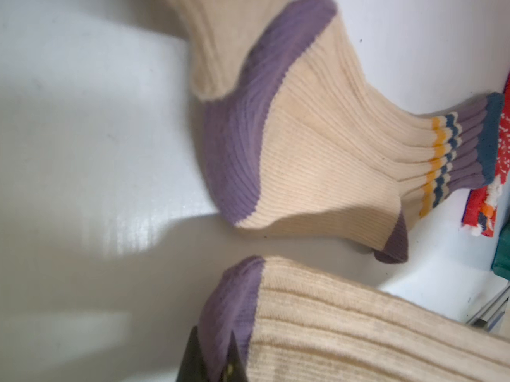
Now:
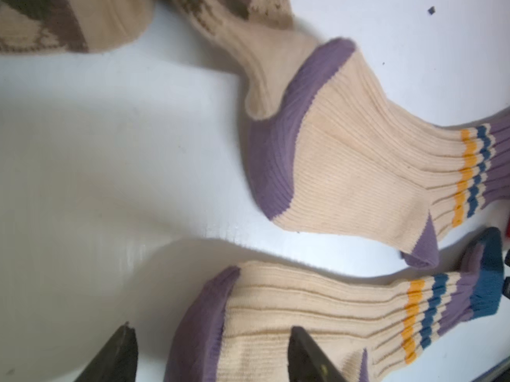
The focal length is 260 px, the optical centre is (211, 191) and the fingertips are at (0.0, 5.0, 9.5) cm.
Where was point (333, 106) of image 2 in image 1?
[307, 87]
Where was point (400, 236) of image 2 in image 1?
[373, 232]
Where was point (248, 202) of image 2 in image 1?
[206, 204]
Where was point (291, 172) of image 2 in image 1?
[257, 168]
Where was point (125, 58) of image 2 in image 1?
[9, 2]
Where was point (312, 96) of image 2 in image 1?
[282, 73]
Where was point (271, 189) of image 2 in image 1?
[232, 190]
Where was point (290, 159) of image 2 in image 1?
[256, 152]
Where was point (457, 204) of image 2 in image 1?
[425, 196]
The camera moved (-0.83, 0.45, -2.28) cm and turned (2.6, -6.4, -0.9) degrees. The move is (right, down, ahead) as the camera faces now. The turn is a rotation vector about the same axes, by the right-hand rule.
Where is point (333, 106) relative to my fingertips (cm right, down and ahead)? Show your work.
Same point in image 1: (307, 87)
Lens distortion: small
Corrected for the turn = (307, 87) rotated by (-2.6, 6.4, 0.9) degrees = (341, 98)
Disparity in x = 341 - 333 = 8 px, too small to triangulate
Depth ~ 11.9 cm
Right of the camera ~ 5.6 cm
Down from the camera ~ -3.7 cm
Offset = (right, down, depth) - fingertips = (5.6, -3.7, 11.9) - (0.0, 5.0, 9.5) = (5.6, -8.7, 2.4) cm
Is that point where the fingertips would close? no
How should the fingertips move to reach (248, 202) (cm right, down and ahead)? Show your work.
Same point in image 1: (206, 204)
Lens distortion: small
Corrected for the turn = (206, 204) rotated by (-2.6, 6.4, 0.9) degrees = (235, 216)
Disparity in y = 216 - 202 = 14 px
Pixels from centre = 216 - 191 = 25 px
Depth = (focal length * move down - pixels from centre * move ahead) / disparity = (260 * 0.45 - 25 * (-2.28)) / 14 = (117 - (-57)) / 14 = 174 / 14 = 12.4 cm
Right of the camera = (x - centre x) * depth / focal length = (248 - 211) * 12.4 / 260 = 1.8 cm
Down from the camera = (y - centre y) * depth / focal length = (202 - 191) * 12.4 / 260 = 0.5 cm
Offset = (right, down, depth) - fingertips = (1.8, 0.5, 12.4) - (0.0, 5.0, 9.5) = (1.8, -4.5, 2.9) cm
Is that point where the fingertips would close? no
